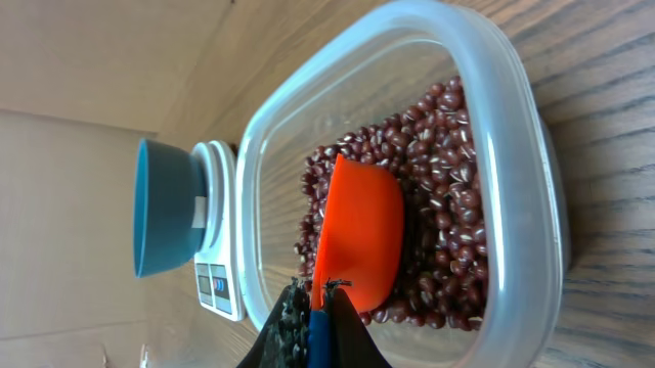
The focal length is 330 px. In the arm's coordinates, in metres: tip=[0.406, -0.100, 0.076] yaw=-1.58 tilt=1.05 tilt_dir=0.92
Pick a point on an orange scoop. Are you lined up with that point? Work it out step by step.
Orange scoop: at (360, 243)
Where the gripper would land if it went straight down: (433, 285)
Gap right in the picture: about -0.009 m
Gap up in the picture: about 0.016 m
Picture right, in the arm's axes = (cos(yaw), sin(yaw)) = (cos(-1.58), sin(-1.58)) = (-0.009, -1.000)
Picture up, in the arm's axes = (-sin(yaw), cos(yaw)) = (1.000, -0.009)
Move = gap right * picture right + gap up * picture up = -0.009 * (-0.009, -1.000) + 0.016 * (1.000, -0.009) = (0.016, 0.009) m
Target = tip + move = (0.406, -0.100) + (0.016, 0.009) = (0.422, -0.091) m
Distance to move = sqrt(0.016^2 + 0.009^2) = 0.018 m
Lined up (within 0.02 m)? 0.018 < 0.02, so yes
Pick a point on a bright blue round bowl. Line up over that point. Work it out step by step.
Bright blue round bowl: at (169, 185)
Where the gripper would land if it went straight down: (433, 285)
Gap right in the picture: about -0.295 m
Gap up in the picture: about 0.060 m
Picture right, in the arm's axes = (cos(yaw), sin(yaw)) = (cos(-1.58), sin(-1.58)) = (-0.009, -1.000)
Picture up, in the arm's axes = (-sin(yaw), cos(yaw)) = (1.000, -0.009)
Move = gap right * picture right + gap up * picture up = -0.295 * (-0.009, -1.000) + 0.060 * (1.000, -0.009) = (0.063, 0.294) m
Target = tip + move = (0.406, -0.100) + (0.063, 0.294) = (0.469, 0.194) m
Distance to move = sqrt(0.063^2 + 0.294^2) = 0.301 m
Lined up already (within 0.02 m)? 0.301 >= 0.02, so no
